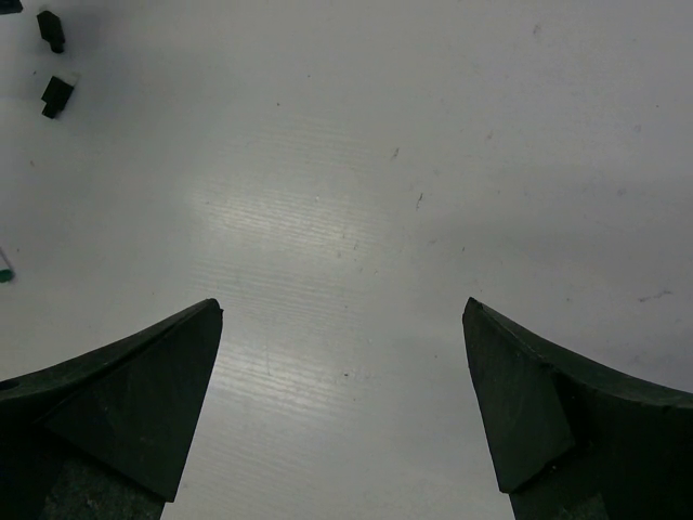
Distance of the point at (642, 346) from camera < 0.2 metres?
no

Depth estimate for the point at (580, 93), please. Round it. Use a full sentence.
The point at (580, 93) has a depth from the camera of 0.26 metres.

Depth order question: does the point at (217, 143) come after the point at (567, 174) going away from the camera?
yes

Which is nearer to us in this shot, the point at (127, 244) or the point at (502, 101)? Use a full sentence.
Comparing the point at (127, 244) with the point at (502, 101), the nearer to the camera is the point at (502, 101).

Range to the point at (386, 51)? Round it. Use a full sentence.
By my estimate, the point at (386, 51) is 0.30 metres from the camera.

How much is the distance from the point at (642, 346) to the point at (580, 93)? Round it. Use a full sentence.
The point at (642, 346) and the point at (580, 93) sit about 0.16 metres from each other.

how far away is the point at (386, 51) from the point at (502, 101)
Round it. Use a full sentence.
The 3D distance between the point at (502, 101) and the point at (386, 51) comes to 0.09 metres.

Straight-line distance, the point at (217, 143) to the point at (127, 244)? Round it. Use a full sentence.
Measured point to point, the point at (217, 143) and the point at (127, 244) are 0.11 metres apart.

